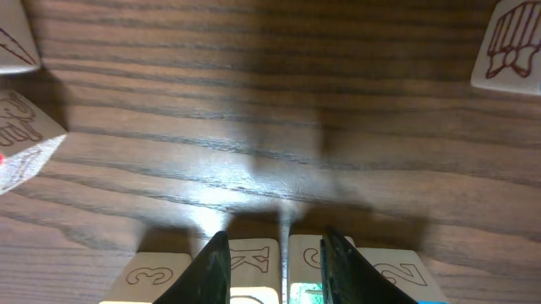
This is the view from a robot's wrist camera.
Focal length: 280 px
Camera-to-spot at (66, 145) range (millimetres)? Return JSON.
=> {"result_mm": 123}
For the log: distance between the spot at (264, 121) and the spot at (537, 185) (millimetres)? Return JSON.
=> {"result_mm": 120}
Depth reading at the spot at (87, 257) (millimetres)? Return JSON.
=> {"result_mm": 142}
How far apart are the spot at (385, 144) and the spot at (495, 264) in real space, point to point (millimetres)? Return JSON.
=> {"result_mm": 84}
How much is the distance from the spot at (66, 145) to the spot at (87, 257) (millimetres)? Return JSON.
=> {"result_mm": 61}
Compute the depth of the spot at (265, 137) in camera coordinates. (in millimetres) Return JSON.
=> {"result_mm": 117}
